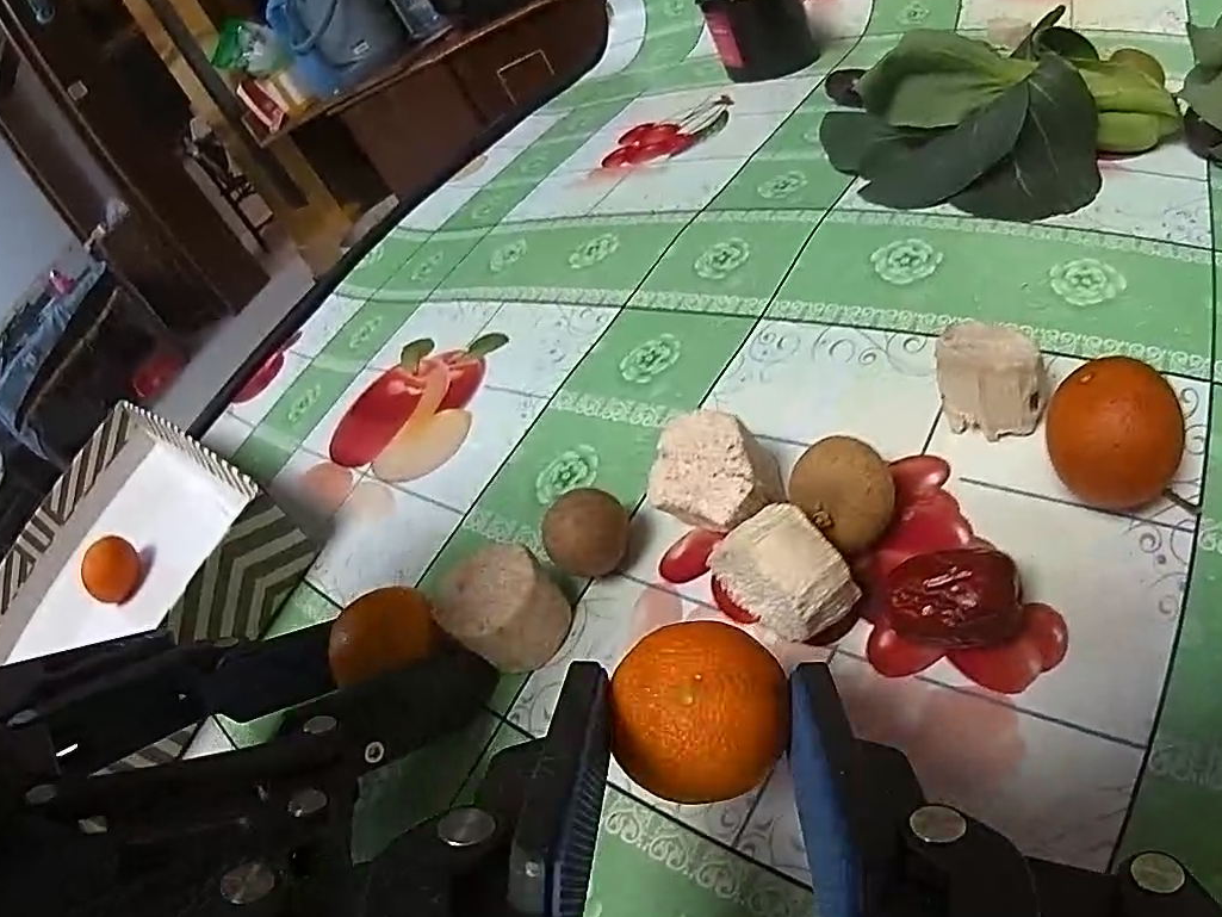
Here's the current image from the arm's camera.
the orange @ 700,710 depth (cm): 11.0
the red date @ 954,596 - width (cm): 1.9
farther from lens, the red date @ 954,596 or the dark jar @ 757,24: dark jar
